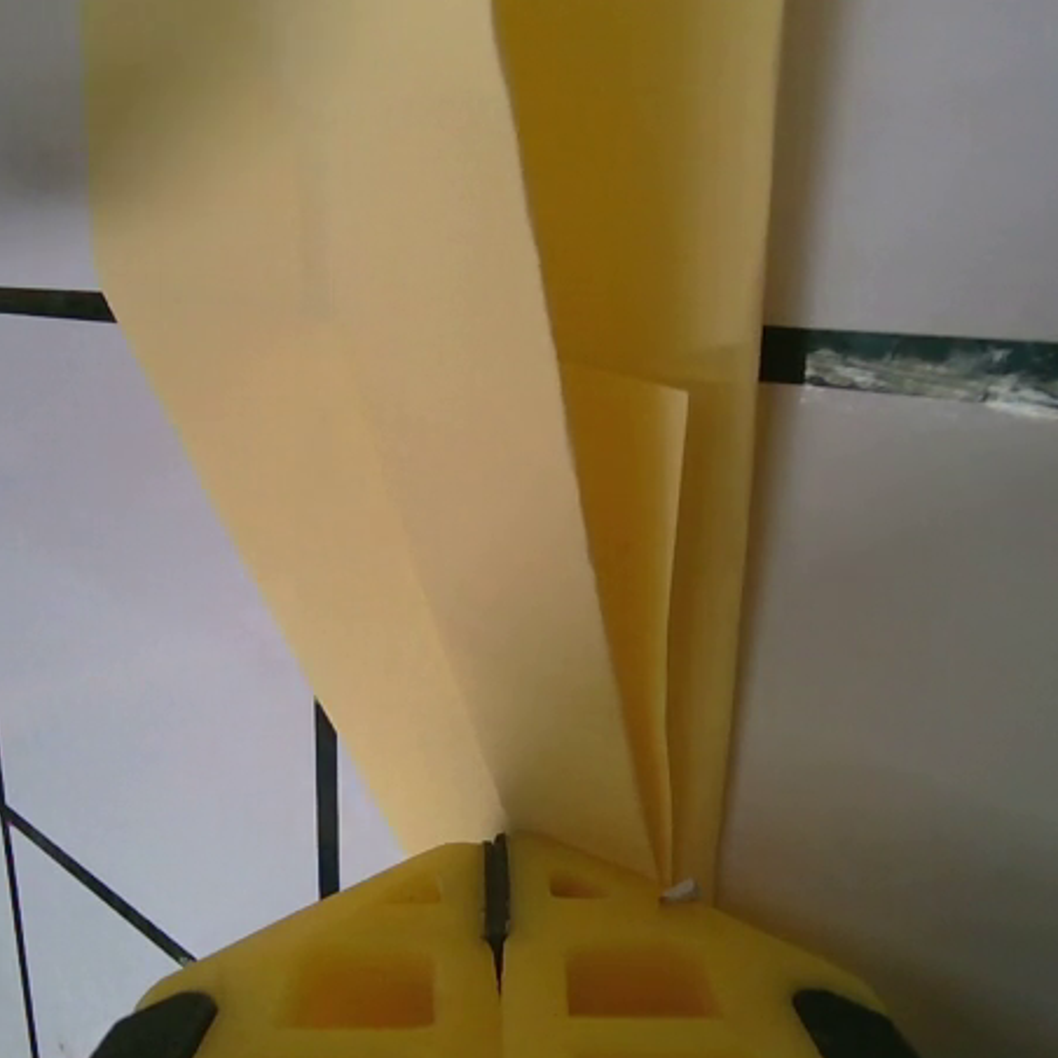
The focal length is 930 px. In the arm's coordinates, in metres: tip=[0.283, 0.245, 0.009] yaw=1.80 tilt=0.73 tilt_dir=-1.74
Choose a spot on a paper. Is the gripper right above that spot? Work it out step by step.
Paper: pixel (413, 406)
Going straight down, the gripper lands at: (519, 884)
Error right in the image ≈ -0.008 m
Error up in the image ≈ 0.048 m
Image right, in the arm's axes = (cos(yaw), sin(yaw)) = (cos(1.80), sin(1.80)) = (-0.227, 0.974)
Image up, in the arm's axes = (-sin(yaw), cos(yaw)) = (-0.974, -0.227)
Move = error right · image right + error up · image up = -0.008 · (-0.227, 0.974) + 0.048 · (-0.974, -0.227) = (-0.045, -0.019) m
Goal = tip + move = (0.283, 0.245) + (-0.045, -0.019) = (0.238, 0.226) m
Length of the move = √((-0.045)² + (-0.019)²) = 0.049 m
Lined up (within 0.02 m)? 0.049 ≥ 0.02, so no
